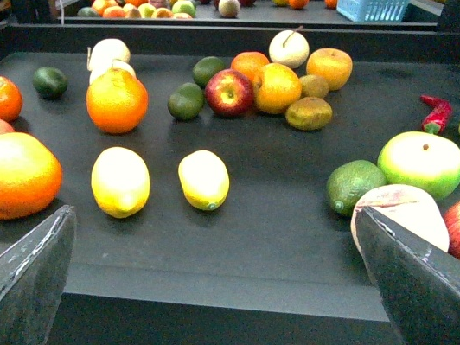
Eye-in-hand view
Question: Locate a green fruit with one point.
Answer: 353,186

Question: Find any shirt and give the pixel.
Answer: I can't find the shirt in this picture.

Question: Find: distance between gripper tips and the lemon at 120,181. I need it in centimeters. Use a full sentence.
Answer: The straight-line distance between the gripper tips and the lemon at 120,181 is 29.2 centimeters.

